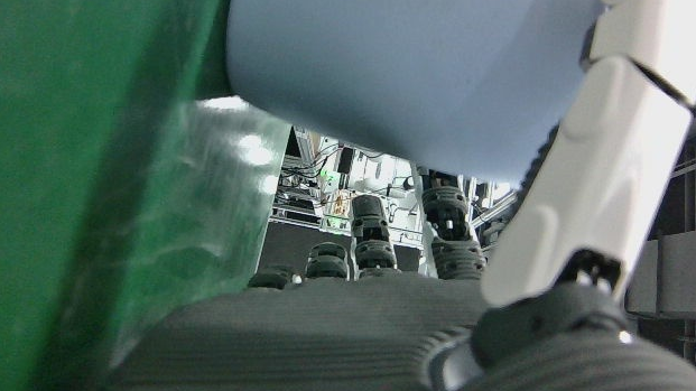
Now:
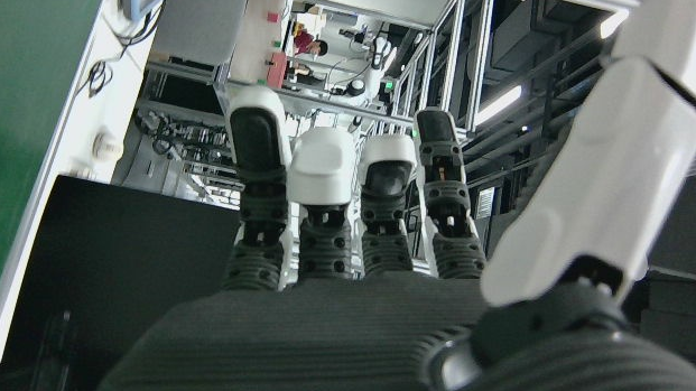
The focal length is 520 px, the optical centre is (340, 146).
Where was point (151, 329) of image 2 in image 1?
on the gripper
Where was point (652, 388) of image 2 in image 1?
on the gripper
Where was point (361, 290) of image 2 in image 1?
on the gripper
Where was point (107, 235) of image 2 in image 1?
hidden
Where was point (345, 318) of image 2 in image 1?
on the gripper
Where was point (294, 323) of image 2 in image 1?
on the gripper
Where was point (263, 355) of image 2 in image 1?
on the gripper
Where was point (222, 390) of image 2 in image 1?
on the gripper
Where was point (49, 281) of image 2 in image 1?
hidden
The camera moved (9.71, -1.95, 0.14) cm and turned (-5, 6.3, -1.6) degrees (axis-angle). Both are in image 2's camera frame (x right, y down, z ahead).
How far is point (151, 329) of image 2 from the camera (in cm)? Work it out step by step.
In image 1: it moves with the camera, so can't triangulate
Depth ~ 8.9 cm
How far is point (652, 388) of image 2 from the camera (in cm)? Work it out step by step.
In image 1: it moves with the camera, so can't triangulate
Depth ~ 6.7 cm
